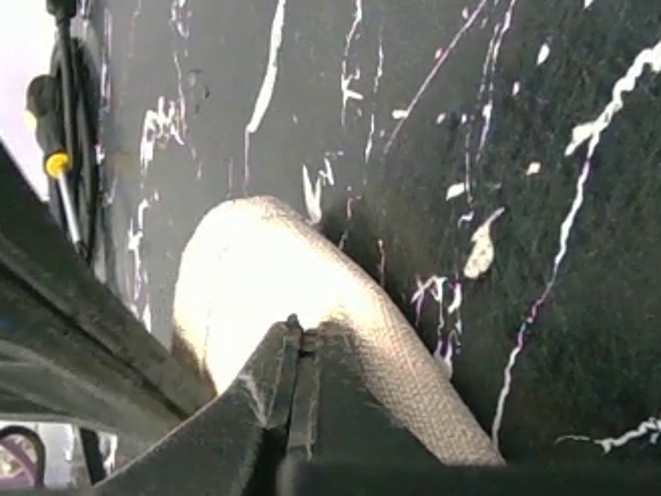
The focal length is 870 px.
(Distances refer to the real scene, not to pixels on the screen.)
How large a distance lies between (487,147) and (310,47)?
0.067 metres

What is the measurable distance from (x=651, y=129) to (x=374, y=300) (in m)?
0.064

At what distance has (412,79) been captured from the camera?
0.142 m

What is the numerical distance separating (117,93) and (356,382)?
282 millimetres

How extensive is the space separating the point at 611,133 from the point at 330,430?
0.154 feet

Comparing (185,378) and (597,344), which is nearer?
(597,344)

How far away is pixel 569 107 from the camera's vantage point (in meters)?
0.107

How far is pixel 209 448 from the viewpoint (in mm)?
90

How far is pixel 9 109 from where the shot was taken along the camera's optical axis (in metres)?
0.570

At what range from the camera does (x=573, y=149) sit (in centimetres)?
10.7

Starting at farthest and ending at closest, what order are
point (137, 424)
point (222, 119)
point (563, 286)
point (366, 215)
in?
point (222, 119) → point (137, 424) → point (366, 215) → point (563, 286)

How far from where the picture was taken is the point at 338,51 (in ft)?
0.548

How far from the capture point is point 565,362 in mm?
111

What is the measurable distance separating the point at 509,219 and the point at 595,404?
0.028m

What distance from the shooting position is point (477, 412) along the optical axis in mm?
130

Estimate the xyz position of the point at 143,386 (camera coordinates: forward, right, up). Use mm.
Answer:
(183, -39, -29)

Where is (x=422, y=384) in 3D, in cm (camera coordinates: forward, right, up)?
(13.3, 1.4, -2.1)

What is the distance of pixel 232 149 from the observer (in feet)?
0.757

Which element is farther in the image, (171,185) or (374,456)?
(171,185)

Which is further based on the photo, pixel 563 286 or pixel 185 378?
pixel 185 378

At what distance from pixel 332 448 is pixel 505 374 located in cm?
4.2

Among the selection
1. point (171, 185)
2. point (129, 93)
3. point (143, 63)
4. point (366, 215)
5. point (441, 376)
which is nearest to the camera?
point (441, 376)

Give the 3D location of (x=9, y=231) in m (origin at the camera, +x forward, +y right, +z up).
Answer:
(0.169, -0.062, 0.003)
